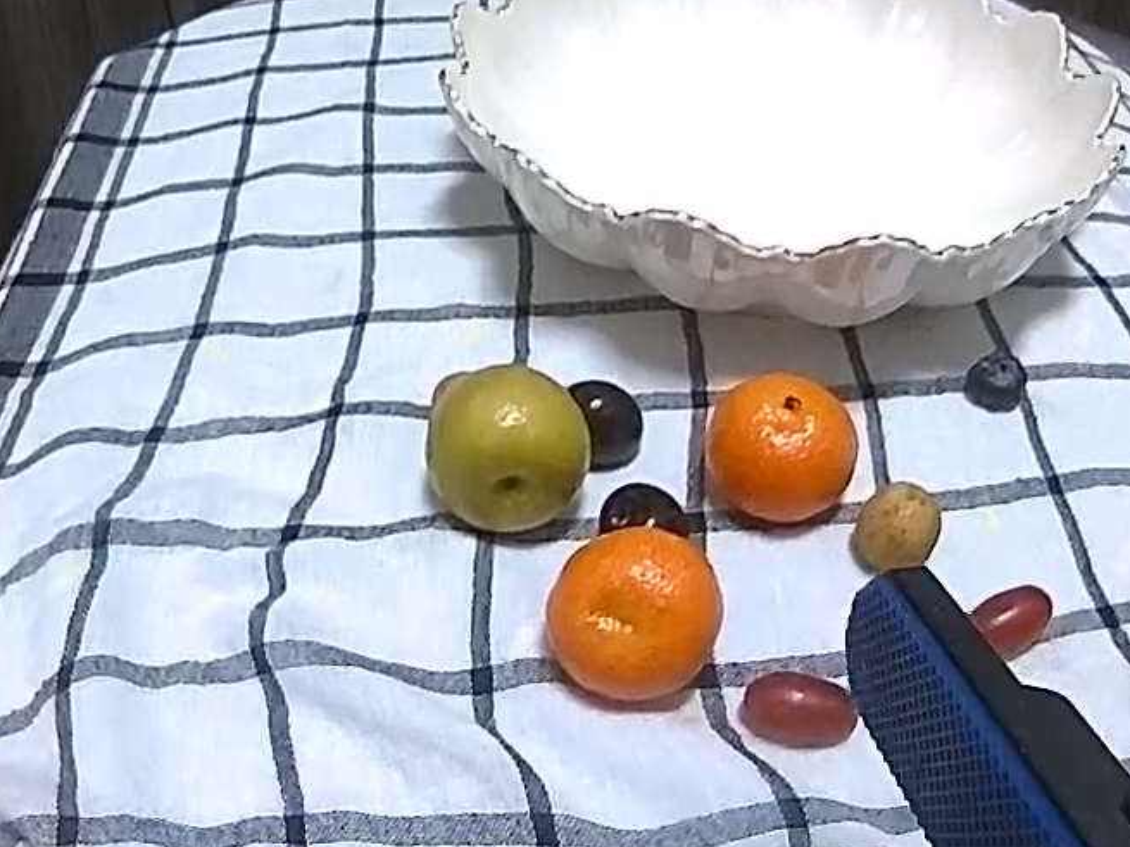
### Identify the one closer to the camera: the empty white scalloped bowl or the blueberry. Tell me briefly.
It looks like the blueberry is nearer.

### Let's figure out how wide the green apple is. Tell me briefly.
It's about 1.8 inches across.

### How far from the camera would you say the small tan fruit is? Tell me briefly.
10.6 inches or so.

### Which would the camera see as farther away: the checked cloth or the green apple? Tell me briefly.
The checked cloth lies farther out.

